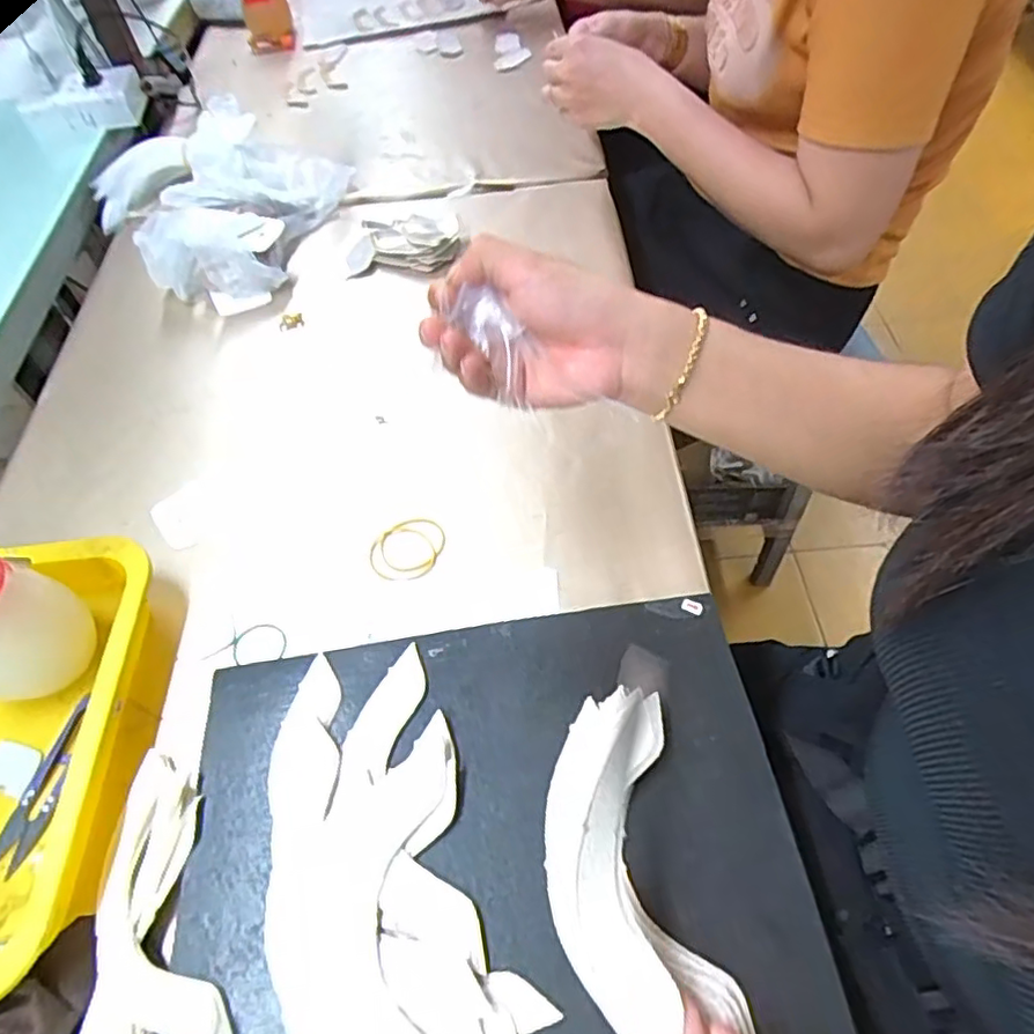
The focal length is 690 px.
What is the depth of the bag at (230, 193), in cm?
68.8
